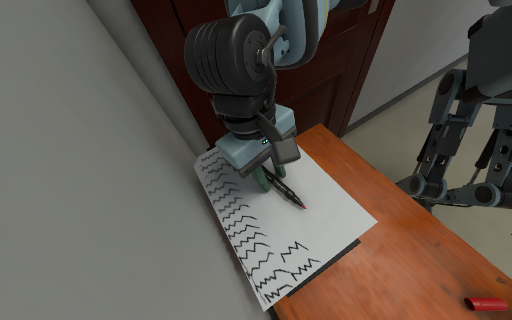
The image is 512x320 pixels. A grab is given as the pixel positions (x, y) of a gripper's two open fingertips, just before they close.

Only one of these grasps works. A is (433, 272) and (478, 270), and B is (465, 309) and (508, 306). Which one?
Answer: B

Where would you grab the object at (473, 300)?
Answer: [[475, 289], [493, 318]]

